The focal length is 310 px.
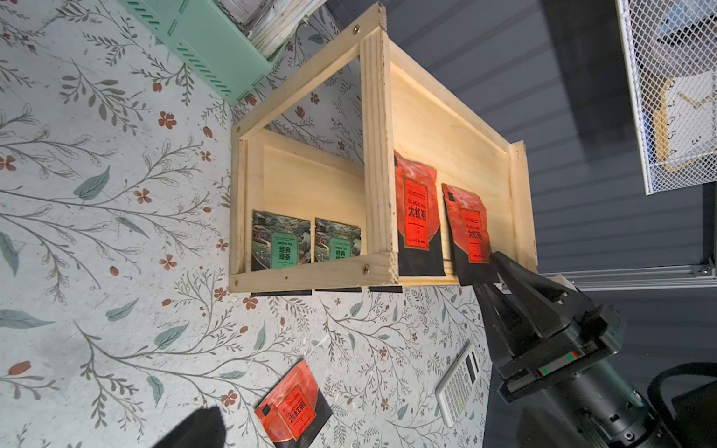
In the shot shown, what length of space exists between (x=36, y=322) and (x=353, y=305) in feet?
1.100

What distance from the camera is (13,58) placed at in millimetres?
264

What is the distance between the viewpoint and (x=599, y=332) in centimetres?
22.6

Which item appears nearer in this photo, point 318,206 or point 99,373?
point 99,373

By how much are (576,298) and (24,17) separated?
50.5cm

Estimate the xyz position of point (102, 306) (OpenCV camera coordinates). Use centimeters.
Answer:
(-21.8, 6.6, 27.1)

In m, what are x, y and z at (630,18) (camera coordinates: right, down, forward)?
(0.278, -0.196, 0.325)

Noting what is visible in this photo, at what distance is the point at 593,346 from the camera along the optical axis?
22.1cm

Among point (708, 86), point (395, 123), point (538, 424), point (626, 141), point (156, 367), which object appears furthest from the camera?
point (626, 141)

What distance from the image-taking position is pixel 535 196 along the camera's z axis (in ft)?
2.266

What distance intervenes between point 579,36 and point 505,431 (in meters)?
0.765

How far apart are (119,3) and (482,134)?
39.2 centimetres

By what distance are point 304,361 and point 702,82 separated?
553mm

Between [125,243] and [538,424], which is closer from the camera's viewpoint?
[538,424]

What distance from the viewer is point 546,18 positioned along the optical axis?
0.461 metres

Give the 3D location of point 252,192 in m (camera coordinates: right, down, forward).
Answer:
(-0.120, -0.033, 0.361)

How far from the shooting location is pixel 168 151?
330 mm

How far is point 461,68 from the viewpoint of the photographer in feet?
1.821

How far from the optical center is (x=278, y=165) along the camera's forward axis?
394mm

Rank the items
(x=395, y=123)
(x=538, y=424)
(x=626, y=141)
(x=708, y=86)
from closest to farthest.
(x=538, y=424) < (x=395, y=123) < (x=708, y=86) < (x=626, y=141)

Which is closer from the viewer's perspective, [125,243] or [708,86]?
[125,243]

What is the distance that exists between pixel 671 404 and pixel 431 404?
15.93 inches

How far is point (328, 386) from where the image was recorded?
0.416 m
